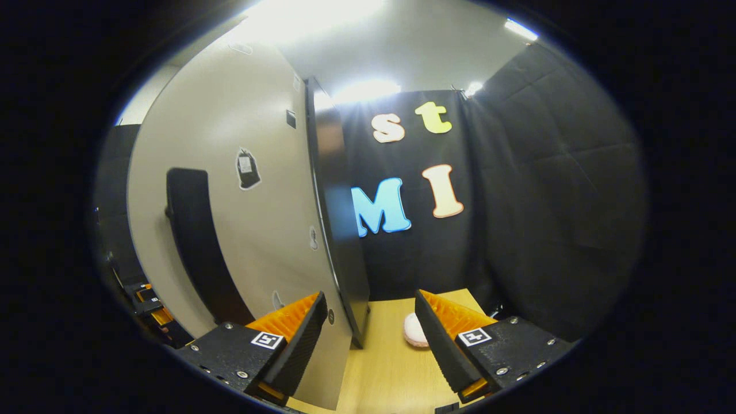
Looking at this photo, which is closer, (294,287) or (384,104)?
(294,287)

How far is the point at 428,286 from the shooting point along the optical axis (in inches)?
33.19

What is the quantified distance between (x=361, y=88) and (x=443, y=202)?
1.147m

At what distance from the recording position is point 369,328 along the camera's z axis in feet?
1.817

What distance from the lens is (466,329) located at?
72 mm

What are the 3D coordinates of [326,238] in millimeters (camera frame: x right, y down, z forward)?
(-91, 65, 381)

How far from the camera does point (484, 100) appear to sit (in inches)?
28.20

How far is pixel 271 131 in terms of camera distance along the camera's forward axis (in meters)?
0.213

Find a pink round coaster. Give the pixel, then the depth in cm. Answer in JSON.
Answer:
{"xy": [411, 330], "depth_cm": 42.1}

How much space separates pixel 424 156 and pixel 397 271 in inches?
28.08

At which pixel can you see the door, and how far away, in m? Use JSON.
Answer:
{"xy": [259, 230], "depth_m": 0.175}

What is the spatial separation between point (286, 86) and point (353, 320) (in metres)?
0.623

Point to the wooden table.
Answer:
(385, 367)

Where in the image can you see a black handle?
(196, 247)

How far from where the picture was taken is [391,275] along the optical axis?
88.1 centimetres

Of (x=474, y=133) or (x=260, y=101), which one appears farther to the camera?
(x=474, y=133)

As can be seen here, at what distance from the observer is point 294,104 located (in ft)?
0.951

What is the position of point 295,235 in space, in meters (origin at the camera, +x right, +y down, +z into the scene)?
(-0.110, 0.041, 0.260)

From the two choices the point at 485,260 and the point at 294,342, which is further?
the point at 485,260

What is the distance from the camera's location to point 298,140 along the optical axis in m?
0.310

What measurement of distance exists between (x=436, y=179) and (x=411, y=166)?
156 mm
